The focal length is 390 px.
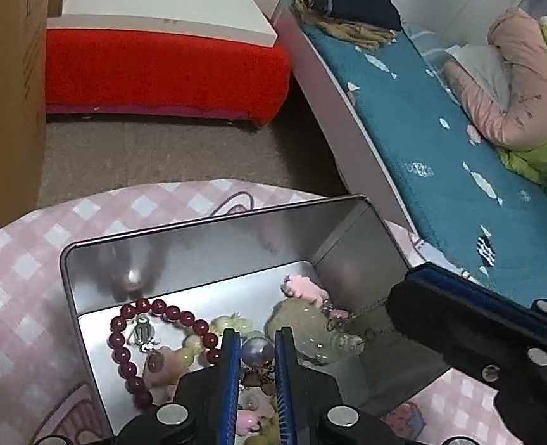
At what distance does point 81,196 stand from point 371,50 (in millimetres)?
1052

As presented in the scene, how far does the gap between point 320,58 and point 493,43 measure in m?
0.782

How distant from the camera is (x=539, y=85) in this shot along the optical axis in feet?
3.474

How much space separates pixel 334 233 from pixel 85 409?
0.155m

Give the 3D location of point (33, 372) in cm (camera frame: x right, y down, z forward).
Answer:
(-11.0, 6.7, 14.5)

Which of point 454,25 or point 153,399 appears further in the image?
point 454,25

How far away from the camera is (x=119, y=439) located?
6.7cm

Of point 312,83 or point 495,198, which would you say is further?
point 312,83

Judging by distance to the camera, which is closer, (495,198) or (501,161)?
(495,198)

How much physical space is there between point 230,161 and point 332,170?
1.326 feet

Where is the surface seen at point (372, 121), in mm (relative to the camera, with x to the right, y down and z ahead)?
(256, -262, 970)

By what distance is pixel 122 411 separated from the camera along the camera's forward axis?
0.150 meters

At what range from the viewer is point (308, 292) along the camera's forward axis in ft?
0.715

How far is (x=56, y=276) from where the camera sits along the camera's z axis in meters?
0.176

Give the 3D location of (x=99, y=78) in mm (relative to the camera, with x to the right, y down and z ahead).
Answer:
(-492, -417, 992)

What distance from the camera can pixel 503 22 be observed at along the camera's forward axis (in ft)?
3.864

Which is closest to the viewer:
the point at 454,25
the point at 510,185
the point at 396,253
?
the point at 396,253

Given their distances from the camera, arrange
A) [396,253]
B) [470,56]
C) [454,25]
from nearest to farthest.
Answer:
[396,253], [470,56], [454,25]

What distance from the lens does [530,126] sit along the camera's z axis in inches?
43.16

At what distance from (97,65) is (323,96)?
0.657 m

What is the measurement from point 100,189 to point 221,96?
0.481 metres

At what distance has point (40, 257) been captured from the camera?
17.8 cm

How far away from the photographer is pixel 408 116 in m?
1.060
